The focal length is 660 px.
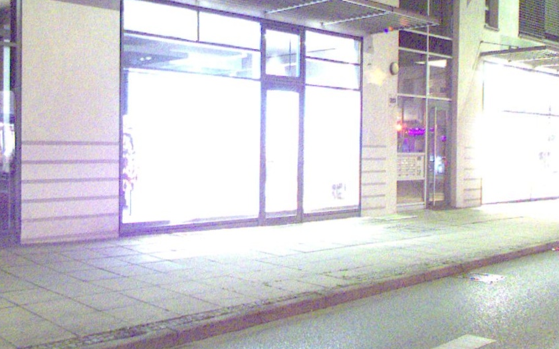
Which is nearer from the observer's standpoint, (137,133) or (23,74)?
(23,74)

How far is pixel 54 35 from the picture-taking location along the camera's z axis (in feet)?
28.0

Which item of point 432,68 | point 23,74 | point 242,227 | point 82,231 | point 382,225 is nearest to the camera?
point 23,74

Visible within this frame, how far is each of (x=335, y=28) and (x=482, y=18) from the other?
6.02 meters

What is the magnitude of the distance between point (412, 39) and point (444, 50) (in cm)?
130

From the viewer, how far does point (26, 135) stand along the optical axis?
8249 millimetres

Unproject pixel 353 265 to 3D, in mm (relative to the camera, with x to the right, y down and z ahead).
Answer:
(855, 1049, 8289)

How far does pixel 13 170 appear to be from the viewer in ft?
26.9

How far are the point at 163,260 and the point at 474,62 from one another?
1181 centimetres

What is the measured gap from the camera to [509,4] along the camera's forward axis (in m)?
18.6

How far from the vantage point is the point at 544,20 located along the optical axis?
68.6 ft

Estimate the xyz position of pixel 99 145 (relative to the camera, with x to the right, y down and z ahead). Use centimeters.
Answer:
(-256, -39, 913)

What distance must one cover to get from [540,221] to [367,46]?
479cm

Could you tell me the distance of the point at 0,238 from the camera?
802cm

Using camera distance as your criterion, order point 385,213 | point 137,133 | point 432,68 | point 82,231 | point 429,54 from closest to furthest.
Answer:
point 82,231 → point 137,133 → point 385,213 → point 429,54 → point 432,68

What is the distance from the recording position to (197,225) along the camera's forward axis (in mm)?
10599

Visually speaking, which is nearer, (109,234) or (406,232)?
(109,234)

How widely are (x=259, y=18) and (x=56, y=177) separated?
186 inches

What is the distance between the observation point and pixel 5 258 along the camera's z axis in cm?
719

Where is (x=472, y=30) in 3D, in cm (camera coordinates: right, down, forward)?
(461, -340, 1727)

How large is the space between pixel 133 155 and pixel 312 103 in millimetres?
5080

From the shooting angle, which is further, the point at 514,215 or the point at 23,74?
the point at 514,215

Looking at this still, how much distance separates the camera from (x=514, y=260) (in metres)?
9.93
